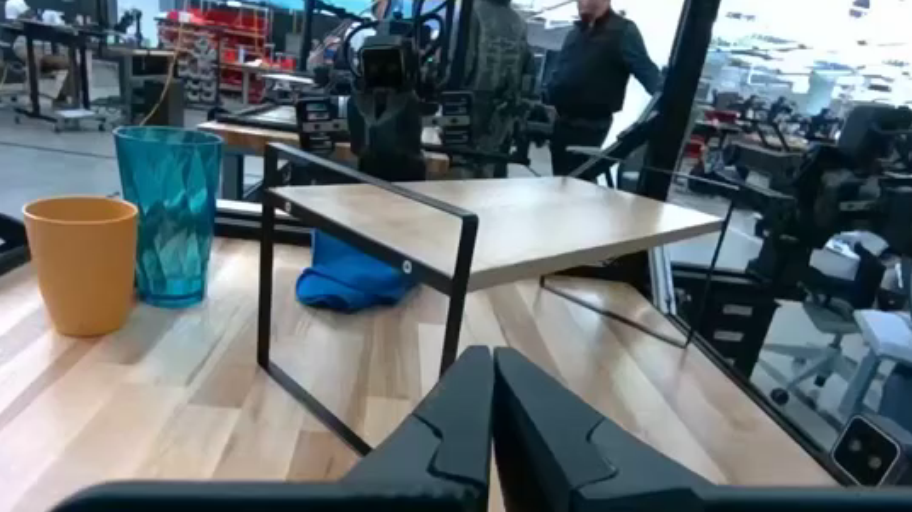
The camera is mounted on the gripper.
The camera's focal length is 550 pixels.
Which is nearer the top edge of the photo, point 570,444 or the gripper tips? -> the gripper tips
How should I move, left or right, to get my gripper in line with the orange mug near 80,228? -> left
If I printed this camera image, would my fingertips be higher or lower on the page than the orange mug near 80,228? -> lower
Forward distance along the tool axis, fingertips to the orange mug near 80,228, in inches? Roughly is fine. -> 12
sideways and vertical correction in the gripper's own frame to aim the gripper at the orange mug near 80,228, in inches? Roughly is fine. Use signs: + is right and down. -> [-11, 2]
